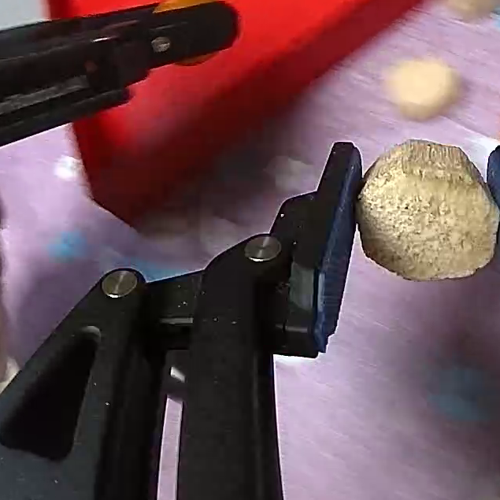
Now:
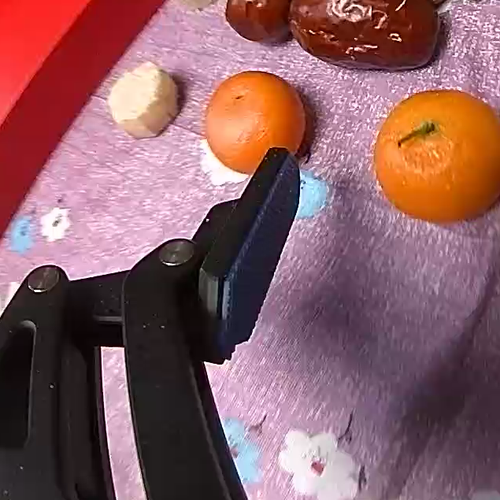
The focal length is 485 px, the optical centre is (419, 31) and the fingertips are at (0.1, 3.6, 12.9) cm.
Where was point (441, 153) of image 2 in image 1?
out of view
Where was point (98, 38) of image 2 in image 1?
[367, 18]
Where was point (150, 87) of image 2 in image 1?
[440, 80]
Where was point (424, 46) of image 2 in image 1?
out of view
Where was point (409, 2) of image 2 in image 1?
out of view
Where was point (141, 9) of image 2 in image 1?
[409, 3]
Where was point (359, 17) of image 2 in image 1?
out of view
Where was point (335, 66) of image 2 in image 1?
out of view
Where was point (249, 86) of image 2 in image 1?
out of view
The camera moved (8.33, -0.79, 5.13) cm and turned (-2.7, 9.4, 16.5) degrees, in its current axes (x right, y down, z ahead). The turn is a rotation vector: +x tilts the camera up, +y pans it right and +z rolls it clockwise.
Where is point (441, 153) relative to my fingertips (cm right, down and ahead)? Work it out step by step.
Same point in image 1: out of view, so can't triangulate
Depth: about 11.3 cm
Right of the camera = (x - centre x) * depth / focal length = (441 - 419) * 11.3 / 485 = 0.5 cm
Down from the camera = (y - centre y) * depth / focal length = (153 - 31) * 11.3 / 485 = 2.8 cm
Offset = (right, down, depth) - fingertips = (0.5, 2.8, 11.3) - (0.1, 3.6, 12.9) = (0.4, -0.8, -1.6) cm
Between the fingers? maybe
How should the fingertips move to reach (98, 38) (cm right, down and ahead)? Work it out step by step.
Same point in image 1: (367, 18)
Lens distortion: too large to triangulate
Depth: about 19.3 cm
Right of the camera: about -15.2 cm
Down from the camera: about 0.3 cm
Offset = (right, down, depth) - fingertips = (-15.2, 0.3, 19.3) - (0.1, 3.6, 12.9) = (-15.3, -3.3, 6.4) cm
Between the fingers? no
